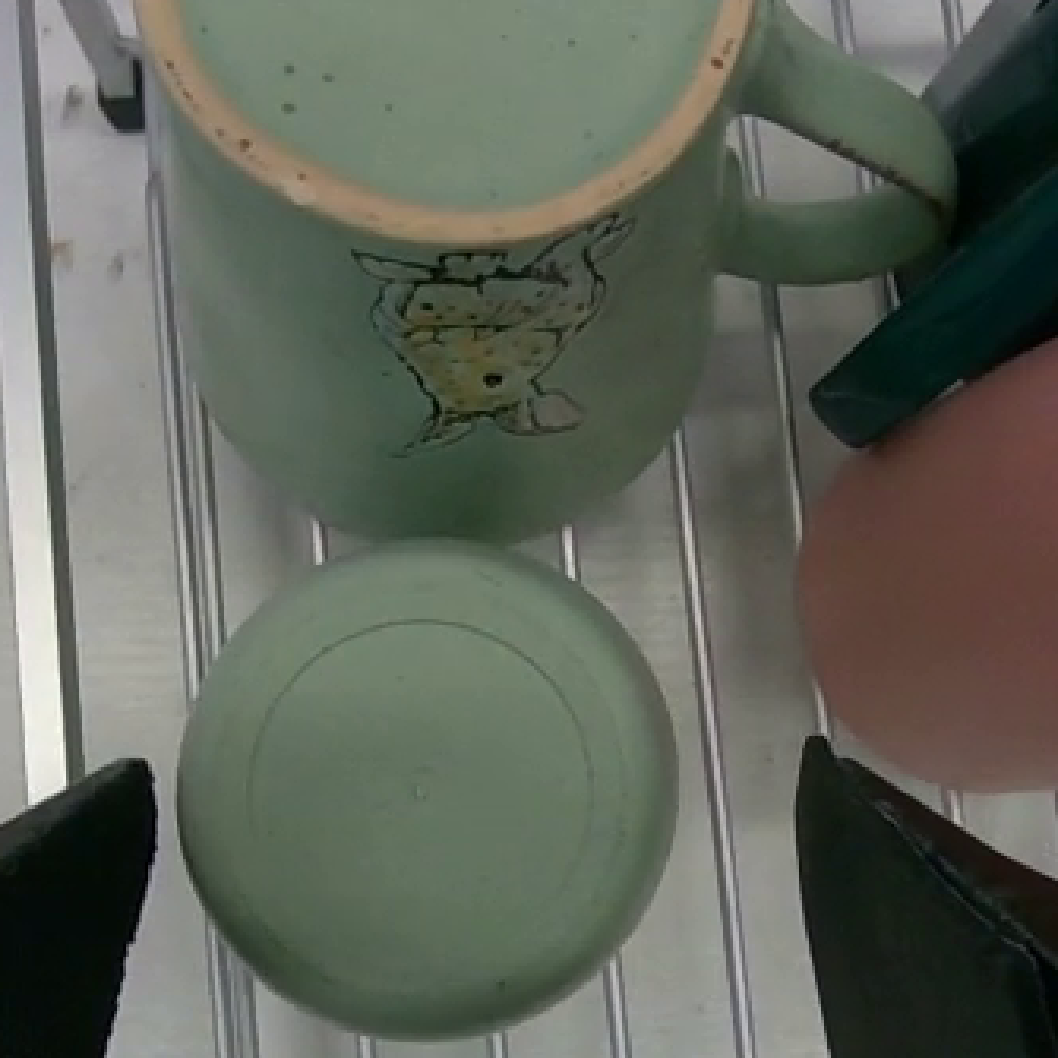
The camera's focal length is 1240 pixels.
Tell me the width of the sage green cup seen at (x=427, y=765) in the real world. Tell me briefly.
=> About 5.4cm.
